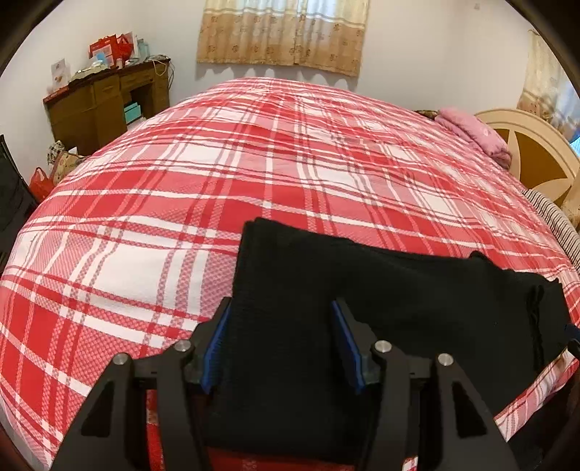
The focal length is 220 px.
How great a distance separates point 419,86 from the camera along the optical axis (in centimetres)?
146.8

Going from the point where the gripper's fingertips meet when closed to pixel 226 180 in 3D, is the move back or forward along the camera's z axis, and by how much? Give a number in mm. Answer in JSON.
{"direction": "forward", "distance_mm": 59}

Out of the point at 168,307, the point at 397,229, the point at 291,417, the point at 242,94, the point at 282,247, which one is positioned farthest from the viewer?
the point at 242,94

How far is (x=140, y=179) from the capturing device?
0.174 metres

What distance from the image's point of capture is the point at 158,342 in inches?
3.53

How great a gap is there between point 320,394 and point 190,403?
59 millimetres

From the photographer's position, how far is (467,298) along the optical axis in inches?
5.20

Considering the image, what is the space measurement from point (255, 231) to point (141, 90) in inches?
83.15

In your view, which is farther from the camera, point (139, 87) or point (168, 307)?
point (139, 87)

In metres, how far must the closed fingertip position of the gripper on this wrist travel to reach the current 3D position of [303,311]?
0.025

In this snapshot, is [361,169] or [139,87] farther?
[139,87]

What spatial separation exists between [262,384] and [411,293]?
0.347 feet

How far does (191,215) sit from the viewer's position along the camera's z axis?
0.494ft

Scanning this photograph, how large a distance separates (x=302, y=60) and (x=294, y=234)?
2.088 meters

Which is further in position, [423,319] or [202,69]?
[202,69]

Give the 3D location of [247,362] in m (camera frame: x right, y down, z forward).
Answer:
(-0.015, 0.049, 0.086)

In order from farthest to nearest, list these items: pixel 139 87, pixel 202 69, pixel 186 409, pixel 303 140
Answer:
pixel 202 69, pixel 139 87, pixel 303 140, pixel 186 409

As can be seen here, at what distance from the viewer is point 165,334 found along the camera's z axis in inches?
3.67

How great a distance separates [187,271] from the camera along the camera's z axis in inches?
4.67

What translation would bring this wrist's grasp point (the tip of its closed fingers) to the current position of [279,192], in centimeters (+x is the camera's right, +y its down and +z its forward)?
(-0.2, -8.4, 6.1)

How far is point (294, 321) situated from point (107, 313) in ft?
0.335

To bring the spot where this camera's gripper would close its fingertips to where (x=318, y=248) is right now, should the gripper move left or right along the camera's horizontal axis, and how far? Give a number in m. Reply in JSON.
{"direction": "right", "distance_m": 0.022}

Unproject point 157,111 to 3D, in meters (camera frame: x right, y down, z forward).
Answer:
(-1.122, -1.225, 1.482)

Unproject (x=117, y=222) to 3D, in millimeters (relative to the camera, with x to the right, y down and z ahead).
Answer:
(-124, -19, 134)

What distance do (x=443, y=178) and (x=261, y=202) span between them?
13.75 inches

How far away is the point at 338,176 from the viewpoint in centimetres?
23.2

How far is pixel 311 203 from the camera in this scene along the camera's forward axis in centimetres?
18.8
